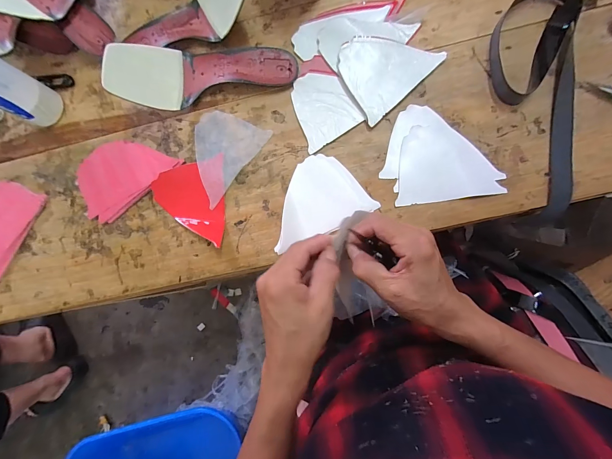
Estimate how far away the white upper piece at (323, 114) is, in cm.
40.3
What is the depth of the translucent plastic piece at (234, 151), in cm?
41.1
